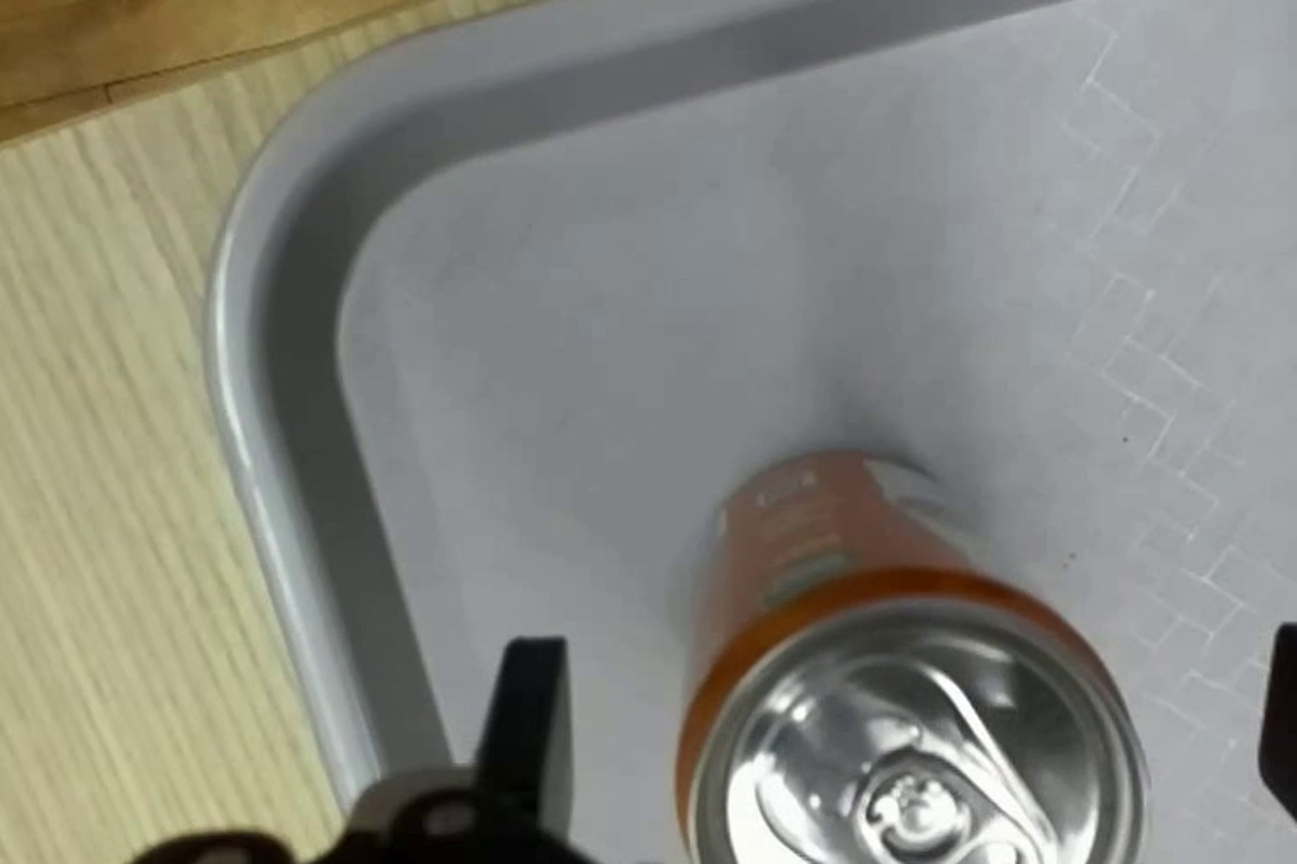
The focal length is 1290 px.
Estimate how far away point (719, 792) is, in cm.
15.5
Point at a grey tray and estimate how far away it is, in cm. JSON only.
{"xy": [1267, 251], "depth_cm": 23.7}
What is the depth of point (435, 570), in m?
0.255
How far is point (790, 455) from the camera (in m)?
0.248
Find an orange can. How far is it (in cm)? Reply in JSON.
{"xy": [912, 760], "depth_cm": 15.1}
